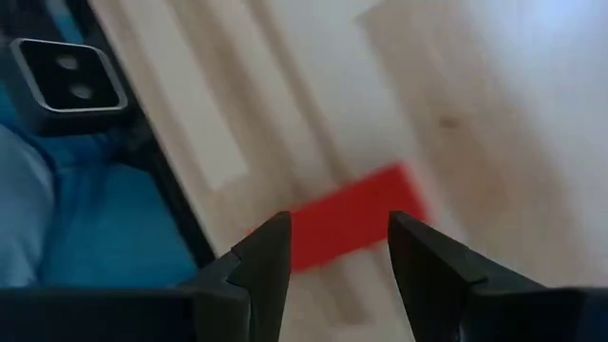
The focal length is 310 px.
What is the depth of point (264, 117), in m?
0.16
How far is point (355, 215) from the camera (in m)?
0.14
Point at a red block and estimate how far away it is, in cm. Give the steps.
Pixel: (340, 223)
Endpoints: (337, 192), (363, 247)
Apparent span = sqrt((363 - 337)^2 + (247 - 192)^2) = 61 px
True span ≈ 2.8 cm
Distance from the camera = focal length * true span / apparent span = 310 * 2.8 / 61 = 14.2 cm
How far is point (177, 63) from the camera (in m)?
0.18
